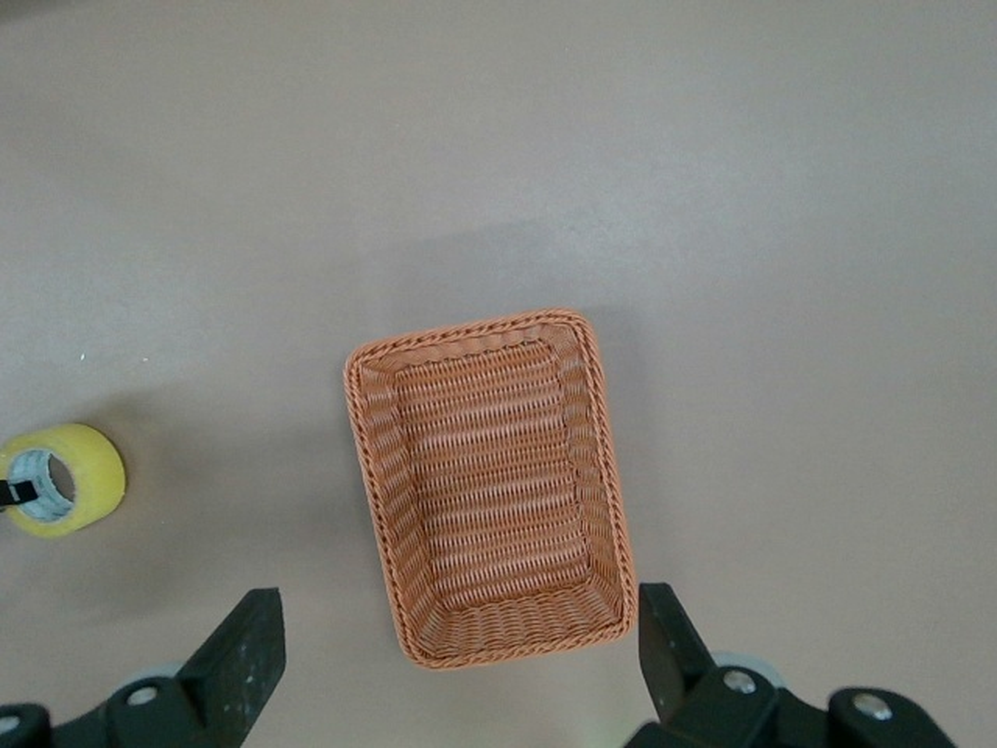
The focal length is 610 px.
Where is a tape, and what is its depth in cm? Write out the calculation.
Position in the image: (88, 455)
Edges: (50, 429), (75, 529)
Size in the image = sqrt((75 - 50)^2 + (529 - 429)^2) = 103 px
True size ≈ 10.6 cm
Distance = focal length * true size / size in the image = 610 * 10.6 / 103 = 62.8 cm
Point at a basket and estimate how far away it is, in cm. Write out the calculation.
Position in the image: (479, 419)
Edges: (464, 325), (522, 657)
Size in the image = sqrt((522 - 464)^2 + (657 - 325)^2) = 337 px
True size ≈ 33.2 cm
Distance = focal length * true size / size in the image = 610 * 33.2 / 337 = 60.1 cm
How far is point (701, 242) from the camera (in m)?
0.606
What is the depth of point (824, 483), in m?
0.631
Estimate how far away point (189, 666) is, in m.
0.115
